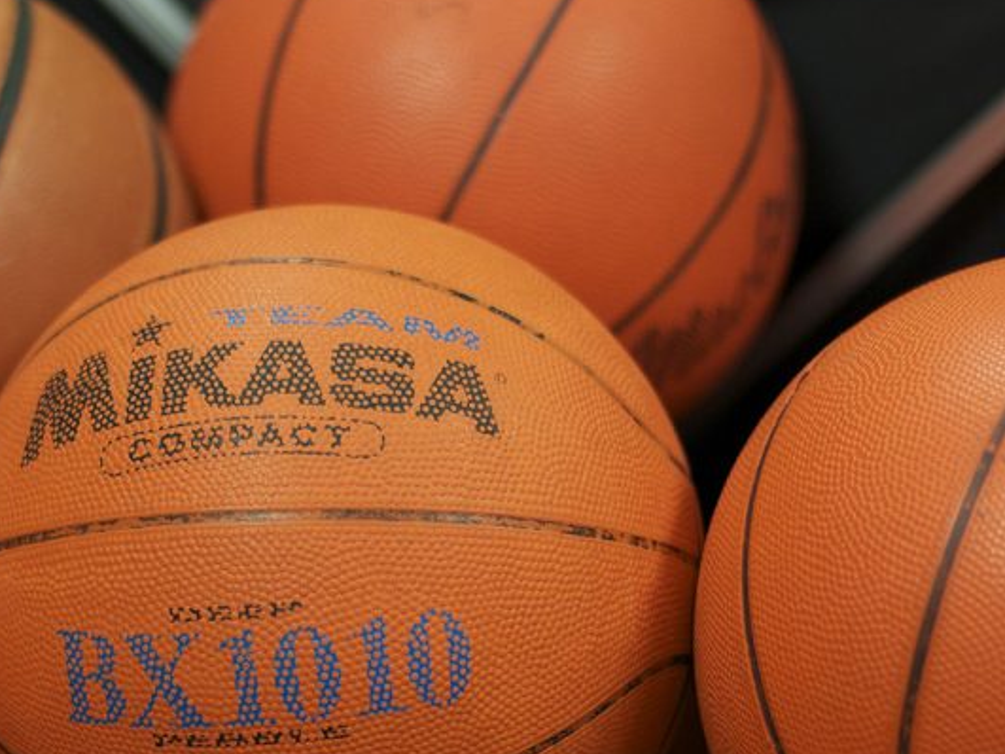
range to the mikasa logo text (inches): 27.8
